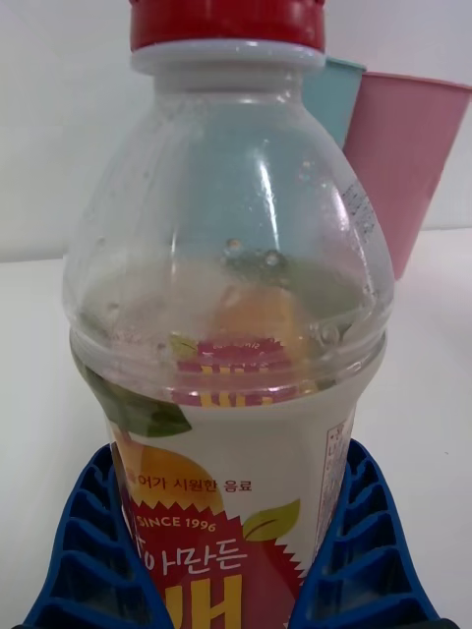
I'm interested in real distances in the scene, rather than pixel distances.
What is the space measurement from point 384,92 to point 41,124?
1.119 ft

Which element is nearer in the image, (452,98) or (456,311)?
(452,98)

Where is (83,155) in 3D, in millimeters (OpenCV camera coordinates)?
(-162, -172, 409)

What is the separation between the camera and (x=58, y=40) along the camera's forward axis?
0.35m

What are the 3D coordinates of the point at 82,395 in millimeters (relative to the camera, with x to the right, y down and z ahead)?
(-105, 54, 265)

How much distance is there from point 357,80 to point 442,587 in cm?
36.2

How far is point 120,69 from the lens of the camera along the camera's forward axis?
0.38 meters

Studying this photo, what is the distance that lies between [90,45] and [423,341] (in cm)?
42.7

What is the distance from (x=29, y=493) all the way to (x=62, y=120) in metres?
0.35

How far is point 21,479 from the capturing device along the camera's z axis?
0.21m

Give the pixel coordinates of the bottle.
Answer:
(226, 373)

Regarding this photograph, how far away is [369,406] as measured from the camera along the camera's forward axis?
0.28 m

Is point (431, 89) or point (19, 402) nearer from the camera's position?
point (19, 402)

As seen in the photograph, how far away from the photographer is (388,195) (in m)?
0.43

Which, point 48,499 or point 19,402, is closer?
point 48,499

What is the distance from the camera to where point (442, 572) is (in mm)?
180

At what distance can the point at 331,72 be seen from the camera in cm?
30.5

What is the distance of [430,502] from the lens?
0.701ft
